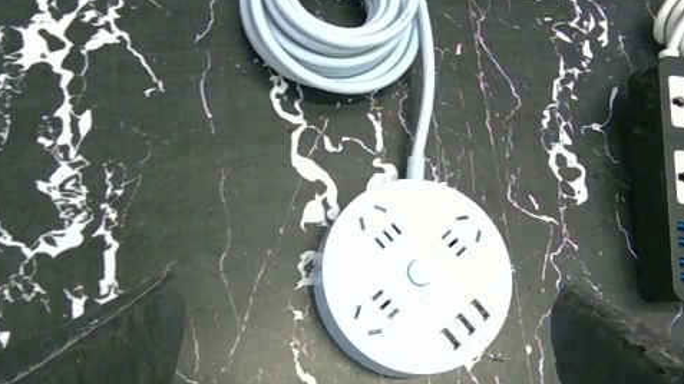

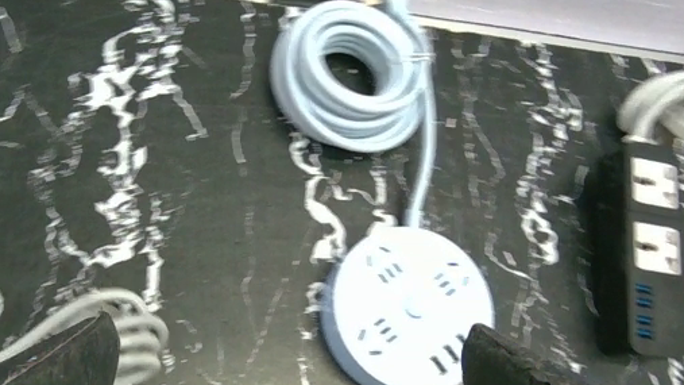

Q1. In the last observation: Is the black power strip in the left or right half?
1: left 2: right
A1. 2: right

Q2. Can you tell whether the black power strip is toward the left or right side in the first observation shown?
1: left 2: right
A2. 2: right

